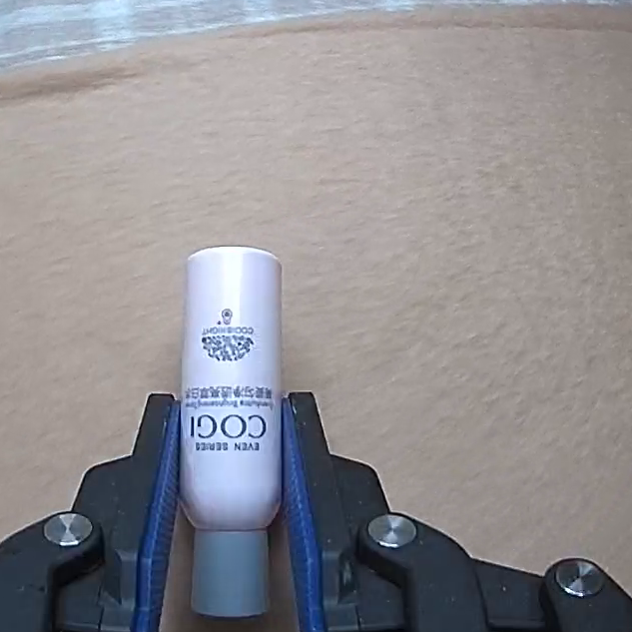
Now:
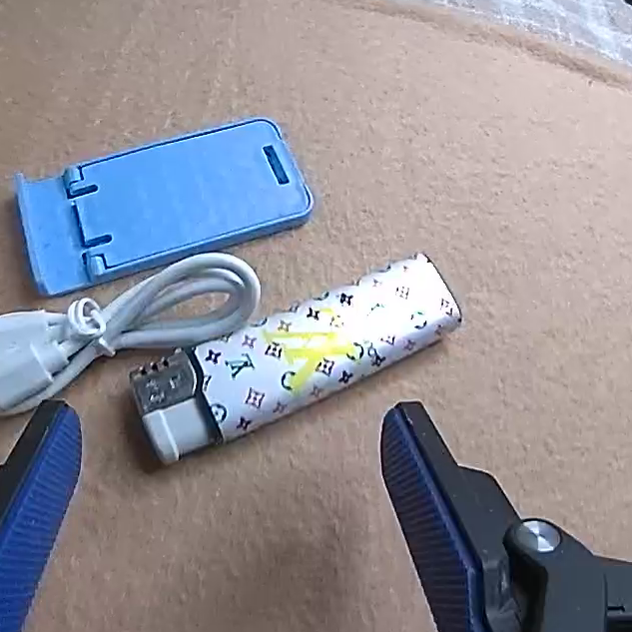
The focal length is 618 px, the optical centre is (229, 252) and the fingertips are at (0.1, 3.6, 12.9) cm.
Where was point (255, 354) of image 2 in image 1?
out of view
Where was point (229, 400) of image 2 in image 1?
out of view
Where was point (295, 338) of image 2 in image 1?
out of view
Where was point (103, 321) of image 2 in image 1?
out of view
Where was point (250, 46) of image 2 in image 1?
out of view
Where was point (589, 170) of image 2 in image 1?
[48, 231]
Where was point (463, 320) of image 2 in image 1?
out of view
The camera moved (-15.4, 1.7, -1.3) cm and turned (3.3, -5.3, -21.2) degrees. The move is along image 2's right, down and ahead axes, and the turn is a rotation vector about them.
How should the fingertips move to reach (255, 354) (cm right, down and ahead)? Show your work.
Same point in image 1: out of view, so can't triangulate
Depth by eye ≈ 14.0 cm
Right of the camera = (x - centre x) * depth / focal length = (255 - 229) * 14.0 / 618 = 0.6 cm
Down from the camera = (y - centre y) * depth / focal length = (354 - 252) * 14.0 / 618 = 2.3 cm
From the fingertips = (right, down, depth) - fingertips = (0.6, 2.3, 14.0) - (0.1, 3.6, 12.9) = (0.5, -1.3, 1.1) cm
Would closing now pinch that exact spot? maybe
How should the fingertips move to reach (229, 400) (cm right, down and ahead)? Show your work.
Same point in image 1: out of view, so can't triangulate
Depth by eye ≈ 13.6 cm
Right of the camera = (x - centre x) * depth / focal length = (229 - 229) * 13.6 / 618 = 0.0 cm
Down from the camera = (y - centre y) * depth / focal length = (400 - 252) * 13.6 / 618 = 3.3 cm
From the fingertips = (right, down, depth) - fingertips = (0.0, 3.3, 13.6) - (0.1, 3.6, 12.9) = (-0.1, -0.3, 0.7) cm
Would closing now pinch that exact spot? maybe
